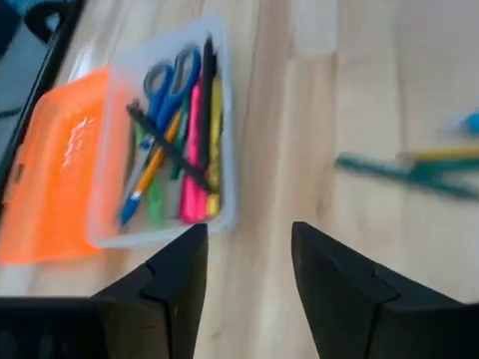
Put a dot at the midpoint of the green pen located at 406,174 and the orange-and-blue pen located at 145,179: is the green pen located at 406,174 to the dot's right or left?
Options: right | left

right

To shove the orange-and-blue pen located at 145,179 toward the middle of the image, which side of it do you press on, left or right?
Options: left | right

left

To remove the green pen located at 406,174 from the shot by discarding one half, right or left, which half goes?
Options: left | right

right

